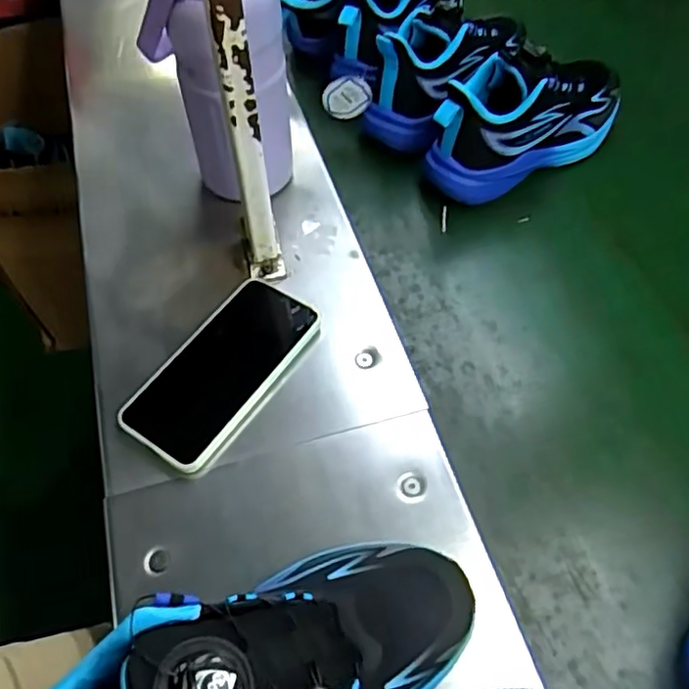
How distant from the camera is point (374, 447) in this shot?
446 mm

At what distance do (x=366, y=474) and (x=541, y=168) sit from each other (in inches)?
15.23

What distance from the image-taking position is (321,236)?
1.863 feet

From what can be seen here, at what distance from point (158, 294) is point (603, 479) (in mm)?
385

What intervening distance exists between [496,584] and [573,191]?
41.6 cm

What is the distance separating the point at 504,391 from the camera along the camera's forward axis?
495 mm

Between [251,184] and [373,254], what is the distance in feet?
0.49

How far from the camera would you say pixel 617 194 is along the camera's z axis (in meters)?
0.64

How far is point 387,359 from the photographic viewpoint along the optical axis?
0.50 meters

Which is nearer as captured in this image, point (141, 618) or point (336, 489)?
point (141, 618)

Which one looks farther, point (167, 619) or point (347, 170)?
point (347, 170)

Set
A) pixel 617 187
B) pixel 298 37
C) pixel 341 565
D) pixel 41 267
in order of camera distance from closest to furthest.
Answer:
pixel 341 565 → pixel 617 187 → pixel 298 37 → pixel 41 267

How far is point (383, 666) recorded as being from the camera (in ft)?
1.02

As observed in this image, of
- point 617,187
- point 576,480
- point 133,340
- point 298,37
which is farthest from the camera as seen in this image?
point 298,37

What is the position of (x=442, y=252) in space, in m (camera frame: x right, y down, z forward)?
(0.092, -0.085, 0.582)

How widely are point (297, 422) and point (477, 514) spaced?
0.14 metres

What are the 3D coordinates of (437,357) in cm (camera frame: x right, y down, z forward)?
(7.7, 1.1, 51.4)

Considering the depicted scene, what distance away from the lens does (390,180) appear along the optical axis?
0.64m

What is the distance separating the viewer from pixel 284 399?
47.5cm

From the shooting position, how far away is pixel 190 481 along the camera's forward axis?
0.44m

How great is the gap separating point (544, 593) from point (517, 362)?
181 millimetres

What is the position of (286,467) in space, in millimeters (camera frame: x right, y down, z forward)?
(-41, 87, 440)

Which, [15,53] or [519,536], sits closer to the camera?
[519,536]
